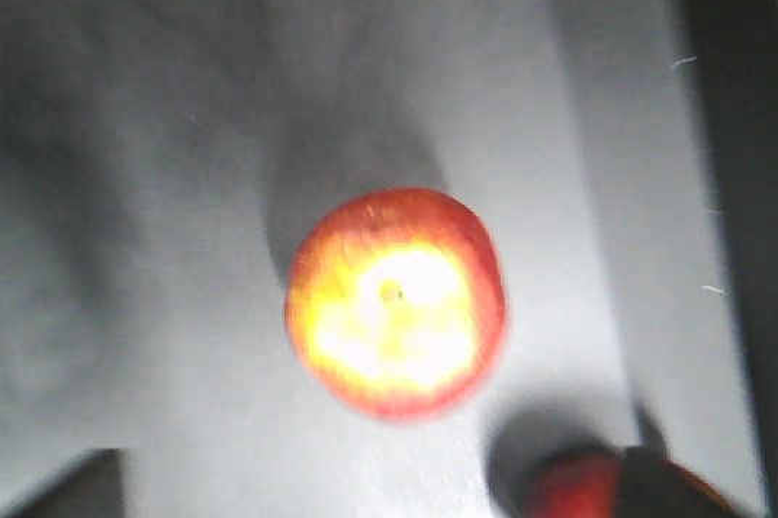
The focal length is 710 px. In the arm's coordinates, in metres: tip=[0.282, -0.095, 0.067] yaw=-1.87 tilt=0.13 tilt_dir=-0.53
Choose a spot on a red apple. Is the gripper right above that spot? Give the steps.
Red apple: at (395, 302)
Going straight down, the gripper lands at: (370, 360)
Error right in the picture ≈ 0.006 m
Error up in the picture ≈ 0.017 m
Picture right, in the arm's axes = (cos(yaw), sin(yaw)) = (cos(-1.87), sin(-1.87)) = (-0.295, -0.956)
Picture up, in the arm's axes = (-sin(yaw), cos(yaw)) = (0.956, -0.295)
Move = error right × picture right + error up × picture up = 0.006 × (-0.295, -0.956) + 0.017 × (0.956, -0.295) = (0.014, -0.011) m
Goal = tip + move = (0.282, -0.095) + (0.014, -0.011) = (0.296, -0.106) m
Length of the move = √(0.014² + (-0.011)²) = 0.018 m
Lined up (within 0.02 m)? 0.018 < 0.02, so yes
